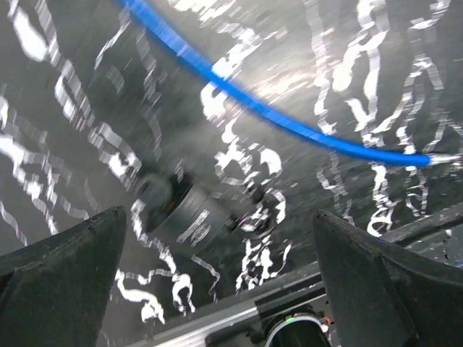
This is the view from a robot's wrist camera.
Where does the small black block at (192, 210) sit, left or right, with respect to the gripper? Tell me briefly.
=> Should be left.
How much further along its pointing direction must the tool tip go to reach the level of the small black block at (192, 210)? Tell me briefly.
=> 2.3 inches or so.
